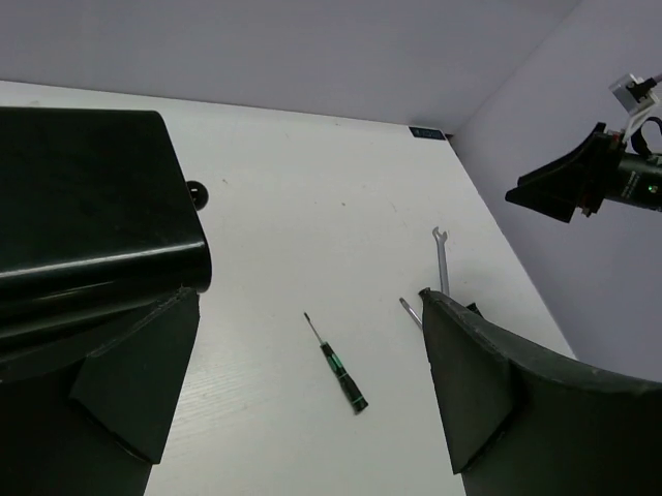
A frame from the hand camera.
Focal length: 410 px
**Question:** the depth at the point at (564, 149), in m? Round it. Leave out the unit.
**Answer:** 0.81

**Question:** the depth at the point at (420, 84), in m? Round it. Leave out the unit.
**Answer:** 0.82

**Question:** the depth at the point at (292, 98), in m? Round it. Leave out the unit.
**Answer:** 0.74

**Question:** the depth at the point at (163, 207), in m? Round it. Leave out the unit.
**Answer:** 0.34

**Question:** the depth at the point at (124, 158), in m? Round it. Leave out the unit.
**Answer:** 0.35

